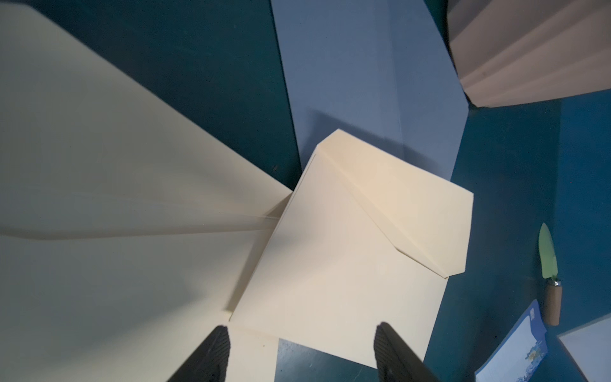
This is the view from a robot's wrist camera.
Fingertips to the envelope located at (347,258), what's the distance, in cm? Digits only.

7.3

